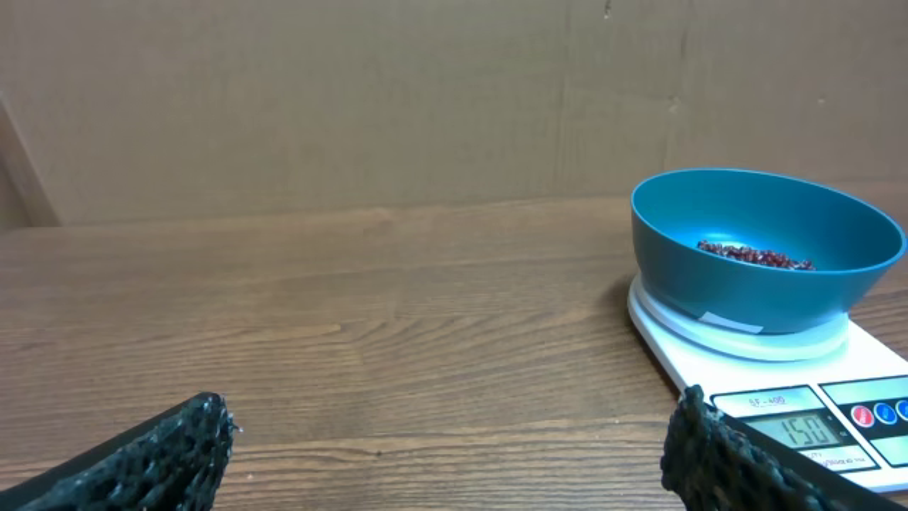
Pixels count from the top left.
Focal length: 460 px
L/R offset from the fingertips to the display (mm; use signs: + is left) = -202
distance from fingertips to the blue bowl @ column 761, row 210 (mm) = 402
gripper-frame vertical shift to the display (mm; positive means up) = -137
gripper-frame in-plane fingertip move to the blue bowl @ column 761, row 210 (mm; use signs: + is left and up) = -261, -65
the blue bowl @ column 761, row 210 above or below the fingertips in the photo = above
